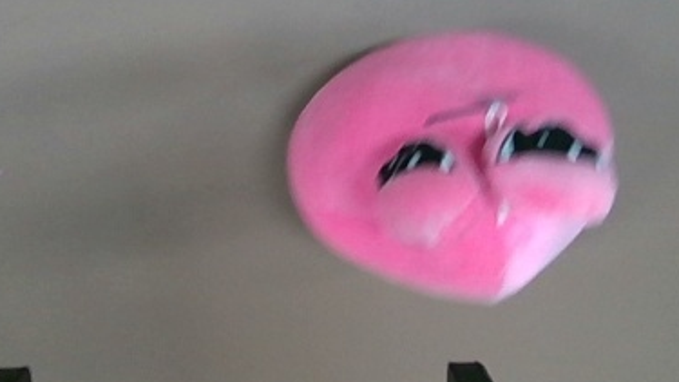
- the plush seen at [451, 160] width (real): 18 centimeters
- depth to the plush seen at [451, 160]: 33 centimeters
